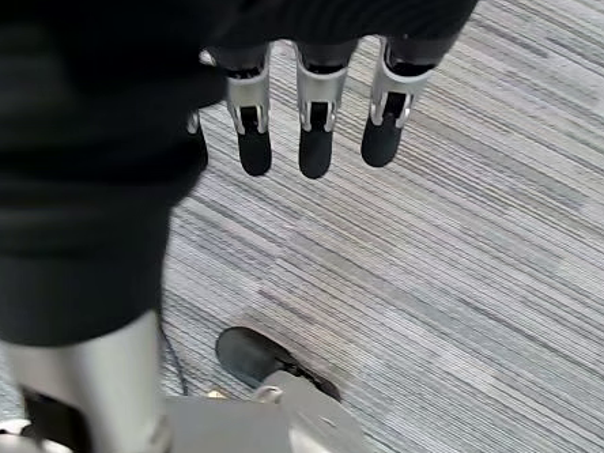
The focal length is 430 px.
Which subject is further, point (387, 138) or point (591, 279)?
point (591, 279)

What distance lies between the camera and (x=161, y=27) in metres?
0.055

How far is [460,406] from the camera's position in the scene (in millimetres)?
578

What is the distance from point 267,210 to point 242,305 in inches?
5.53

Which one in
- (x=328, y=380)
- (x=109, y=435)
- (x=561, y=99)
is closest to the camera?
(x=109, y=435)

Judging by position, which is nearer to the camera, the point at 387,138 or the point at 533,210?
the point at 387,138

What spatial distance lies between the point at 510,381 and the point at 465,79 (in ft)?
1.485

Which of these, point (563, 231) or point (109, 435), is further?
point (563, 231)

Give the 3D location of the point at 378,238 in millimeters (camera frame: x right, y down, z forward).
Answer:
(109, 18, 623)

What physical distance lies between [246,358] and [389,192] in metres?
0.312

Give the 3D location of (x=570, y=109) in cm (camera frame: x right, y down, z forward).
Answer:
(40.9, -17.6, 71.0)

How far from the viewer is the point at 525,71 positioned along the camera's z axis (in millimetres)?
721

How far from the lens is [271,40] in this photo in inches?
3.32

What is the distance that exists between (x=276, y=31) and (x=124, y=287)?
5.2cm

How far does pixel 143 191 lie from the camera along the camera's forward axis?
0.196ft

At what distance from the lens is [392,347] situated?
588mm

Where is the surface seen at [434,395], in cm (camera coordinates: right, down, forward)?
(18.0, 22.9, 57.8)

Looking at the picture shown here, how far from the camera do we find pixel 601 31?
0.757 metres

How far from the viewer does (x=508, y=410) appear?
58.2cm

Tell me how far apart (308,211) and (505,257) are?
29.0 cm

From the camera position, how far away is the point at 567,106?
0.711 m

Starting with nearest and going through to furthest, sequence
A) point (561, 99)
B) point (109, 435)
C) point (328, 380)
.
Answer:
point (109, 435), point (328, 380), point (561, 99)

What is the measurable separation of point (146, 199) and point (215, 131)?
0.616 m
